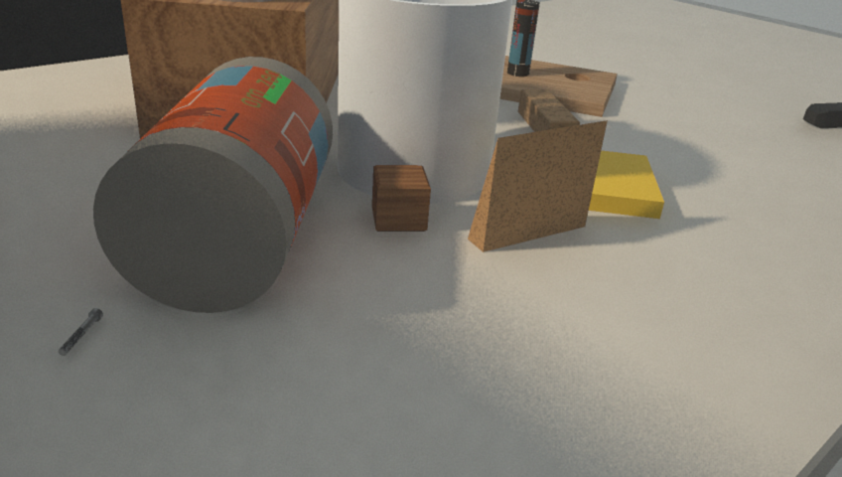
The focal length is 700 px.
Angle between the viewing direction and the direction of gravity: 60°
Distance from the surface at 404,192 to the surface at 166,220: 111 mm
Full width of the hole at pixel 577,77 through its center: 20 mm
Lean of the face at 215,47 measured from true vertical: 0°
